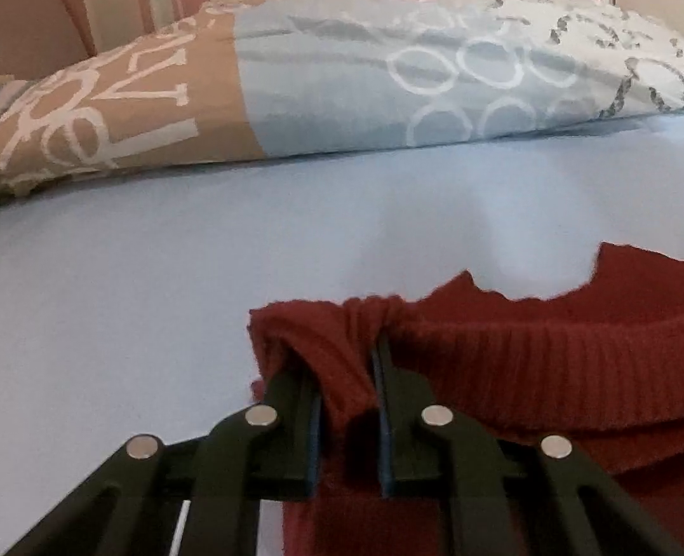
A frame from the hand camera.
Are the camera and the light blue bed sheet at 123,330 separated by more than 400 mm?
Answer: No.
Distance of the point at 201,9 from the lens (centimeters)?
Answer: About 103.9 cm.
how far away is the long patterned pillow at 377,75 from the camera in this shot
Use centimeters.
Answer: About 44.9 cm.
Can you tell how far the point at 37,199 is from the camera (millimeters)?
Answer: About 554 mm.
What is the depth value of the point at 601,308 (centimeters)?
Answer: About 25.6 cm.
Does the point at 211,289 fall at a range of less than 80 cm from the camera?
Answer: Yes.
